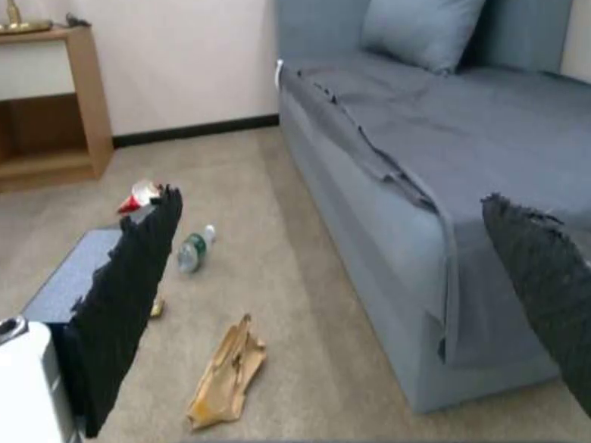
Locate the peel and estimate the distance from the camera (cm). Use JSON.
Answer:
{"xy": [226, 377], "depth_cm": 69.8}

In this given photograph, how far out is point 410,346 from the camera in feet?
2.08

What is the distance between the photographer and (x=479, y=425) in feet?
2.11

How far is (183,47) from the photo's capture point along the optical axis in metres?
1.74

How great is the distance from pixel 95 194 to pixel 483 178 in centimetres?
135.6

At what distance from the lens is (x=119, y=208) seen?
1325 millimetres

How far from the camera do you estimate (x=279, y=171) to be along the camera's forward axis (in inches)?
59.09

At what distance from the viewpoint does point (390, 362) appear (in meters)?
0.74

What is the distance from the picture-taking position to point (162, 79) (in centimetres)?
176.5

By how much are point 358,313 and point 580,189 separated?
47.3 cm

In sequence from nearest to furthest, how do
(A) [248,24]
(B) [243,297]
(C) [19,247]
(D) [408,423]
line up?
(D) [408,423] < (B) [243,297] < (C) [19,247] < (A) [248,24]

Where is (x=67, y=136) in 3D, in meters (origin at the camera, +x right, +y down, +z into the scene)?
(-1.033, -0.290, 1.679)

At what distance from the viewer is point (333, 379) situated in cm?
73.4

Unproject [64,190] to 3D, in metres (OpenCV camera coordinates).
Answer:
(-0.901, -0.092, 1.452)

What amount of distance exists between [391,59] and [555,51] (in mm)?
530

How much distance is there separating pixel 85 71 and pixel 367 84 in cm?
117.6

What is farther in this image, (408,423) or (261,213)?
(261,213)
